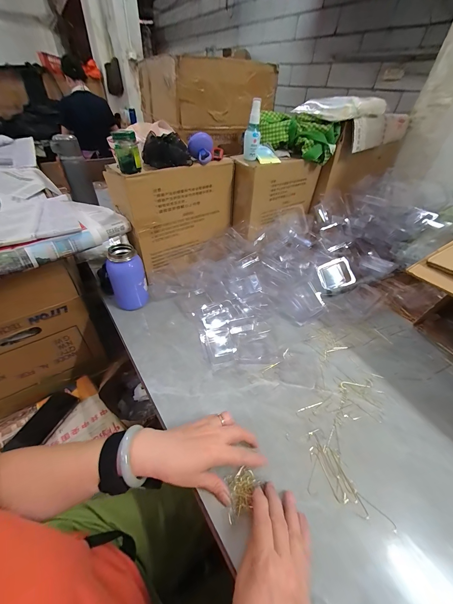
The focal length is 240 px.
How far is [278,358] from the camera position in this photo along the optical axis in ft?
1.590

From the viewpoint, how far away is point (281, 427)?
0.386 m

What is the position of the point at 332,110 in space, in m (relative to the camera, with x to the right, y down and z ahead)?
(0.269, -0.484, 0.602)

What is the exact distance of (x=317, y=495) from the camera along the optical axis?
0.324 meters

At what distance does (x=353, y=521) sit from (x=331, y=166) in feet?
2.668

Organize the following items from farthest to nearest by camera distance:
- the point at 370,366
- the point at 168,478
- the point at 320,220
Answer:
the point at 320,220 → the point at 370,366 → the point at 168,478

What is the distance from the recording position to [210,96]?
68.8cm

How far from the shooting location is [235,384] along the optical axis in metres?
0.441

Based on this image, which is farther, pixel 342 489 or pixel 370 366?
pixel 370 366

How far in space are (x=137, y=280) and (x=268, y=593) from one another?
1.653 feet

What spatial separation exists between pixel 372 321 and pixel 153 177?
605mm

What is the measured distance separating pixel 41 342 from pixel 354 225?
0.954m

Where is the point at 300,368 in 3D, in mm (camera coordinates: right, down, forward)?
(148, 133, 473)

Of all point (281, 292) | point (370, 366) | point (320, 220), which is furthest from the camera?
point (320, 220)

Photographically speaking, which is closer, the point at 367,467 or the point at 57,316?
the point at 367,467

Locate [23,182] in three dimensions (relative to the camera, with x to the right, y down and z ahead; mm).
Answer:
(-693, -408, 813)

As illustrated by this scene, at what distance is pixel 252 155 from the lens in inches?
24.10

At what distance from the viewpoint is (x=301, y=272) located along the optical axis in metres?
0.677

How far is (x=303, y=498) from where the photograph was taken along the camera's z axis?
0.320 metres

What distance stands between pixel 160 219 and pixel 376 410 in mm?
590

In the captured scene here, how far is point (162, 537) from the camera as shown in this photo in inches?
15.61

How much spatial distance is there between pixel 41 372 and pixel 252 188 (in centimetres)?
77.1

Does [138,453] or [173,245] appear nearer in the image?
[138,453]
